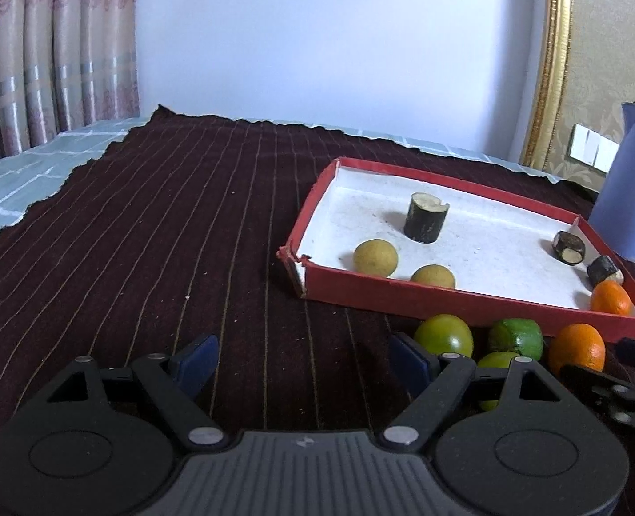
Give the pixel coordinates of any green fruits. Return JSON. Answer: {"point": [443, 336]}
Locate a dark striped cloth with one point. Return JSON. Answer: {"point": [152, 238]}
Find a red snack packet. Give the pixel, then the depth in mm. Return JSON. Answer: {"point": null, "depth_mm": null}
Point to the tray, then give the depth in mm. Return JSON. Answer: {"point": [463, 302], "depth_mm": 184}
